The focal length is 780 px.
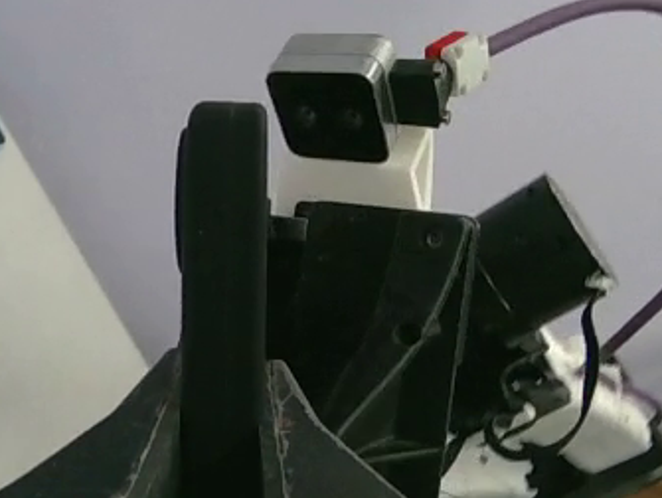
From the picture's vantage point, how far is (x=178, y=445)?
10.7 centimetres

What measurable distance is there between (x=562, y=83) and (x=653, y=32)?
0.319 ft

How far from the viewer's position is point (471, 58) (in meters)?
0.302

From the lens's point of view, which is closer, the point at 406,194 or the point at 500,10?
the point at 406,194

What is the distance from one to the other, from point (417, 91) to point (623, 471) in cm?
40.2

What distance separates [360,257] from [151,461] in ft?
0.606

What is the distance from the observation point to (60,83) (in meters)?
0.760

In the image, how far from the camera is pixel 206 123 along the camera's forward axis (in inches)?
4.74

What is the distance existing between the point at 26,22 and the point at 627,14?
586 millimetres

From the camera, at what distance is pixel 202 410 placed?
0.369 ft

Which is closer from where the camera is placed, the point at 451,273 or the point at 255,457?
the point at 255,457

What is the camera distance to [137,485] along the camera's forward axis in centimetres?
8.2

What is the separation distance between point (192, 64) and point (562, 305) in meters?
0.532

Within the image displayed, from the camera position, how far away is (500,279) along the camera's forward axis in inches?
13.14

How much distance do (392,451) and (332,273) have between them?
0.210 ft

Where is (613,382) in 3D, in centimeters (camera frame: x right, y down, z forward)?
(18.3, 8.7, 52.1)

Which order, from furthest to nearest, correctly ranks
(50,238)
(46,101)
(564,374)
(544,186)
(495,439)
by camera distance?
(46,101), (50,238), (564,374), (495,439), (544,186)

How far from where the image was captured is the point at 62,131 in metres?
0.770

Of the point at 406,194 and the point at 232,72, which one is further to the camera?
the point at 232,72

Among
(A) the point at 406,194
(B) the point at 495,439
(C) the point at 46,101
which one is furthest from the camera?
(C) the point at 46,101

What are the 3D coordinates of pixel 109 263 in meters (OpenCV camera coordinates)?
(-0.234, 0.016, 0.803)

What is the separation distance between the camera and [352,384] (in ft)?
0.764

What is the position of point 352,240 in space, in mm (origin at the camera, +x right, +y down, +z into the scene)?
(7, -3, 272)
